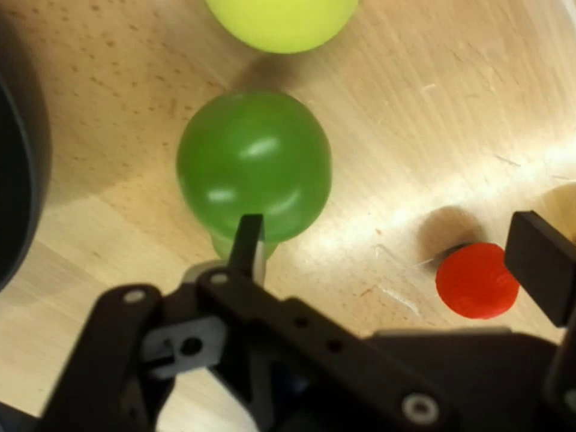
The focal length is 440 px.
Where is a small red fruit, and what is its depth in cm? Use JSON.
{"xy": [474, 281], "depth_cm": 23.9}
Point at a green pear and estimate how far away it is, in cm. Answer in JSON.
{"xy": [252, 162], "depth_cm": 15.8}
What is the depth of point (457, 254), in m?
0.250
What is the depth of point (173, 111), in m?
0.203
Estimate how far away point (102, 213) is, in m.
0.226
